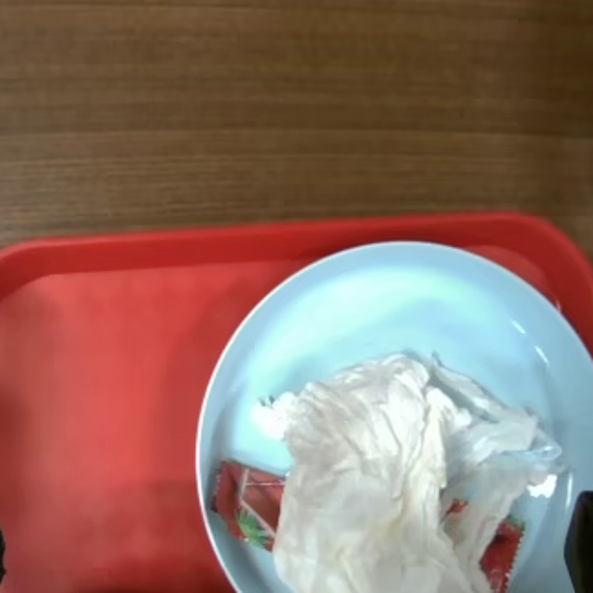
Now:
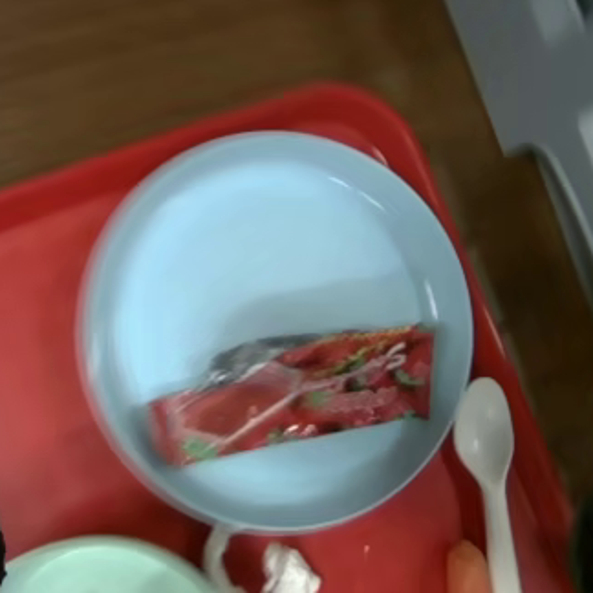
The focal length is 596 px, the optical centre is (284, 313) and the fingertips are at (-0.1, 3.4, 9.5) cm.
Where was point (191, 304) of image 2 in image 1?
[309, 390]
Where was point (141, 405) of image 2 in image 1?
[219, 466]
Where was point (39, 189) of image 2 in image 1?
[207, 239]
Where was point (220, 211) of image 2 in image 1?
[373, 309]
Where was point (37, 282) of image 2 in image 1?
[177, 327]
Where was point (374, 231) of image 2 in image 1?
[527, 379]
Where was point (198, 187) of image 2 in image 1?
[359, 280]
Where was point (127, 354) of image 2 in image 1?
[233, 418]
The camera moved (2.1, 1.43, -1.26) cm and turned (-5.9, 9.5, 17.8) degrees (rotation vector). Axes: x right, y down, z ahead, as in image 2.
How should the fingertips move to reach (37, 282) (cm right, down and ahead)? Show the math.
In image 1: (177, 327)
Lens distortion: small
Without the rotation = (177, 327) rotated by (5.9, -9.5, -17.8) degrees = (73, 315)
Disparity in x = 73 - 37 = 36 px
Pixels from centre = 73 - 284 = -211 px
Depth = (focal length * move right - pixels from centre * move ahead) / disparity = (596 * 2.1 - (-211) * (-1.26)) / 36 = (1251.6 - 265.86) / 36 = 985.74 / 36 = 27.4 cm
Right of the camera = (x - centre x) * depth / focal length = (37 - 284) * 27.4 / 596 = -11.4 cm
Down from the camera = (y - centre y) * depth / focal length = (282 - 313) * 27.4 / 596 = -1.4 cm
Offset = (right, down, depth) - fingertips = (-11.4, -1.4, 27.4) - (-0.1, 3.4, 9.5) = (-11.3, -4.8, 17.9) cm
Would the fingertips close on that exact spot? no
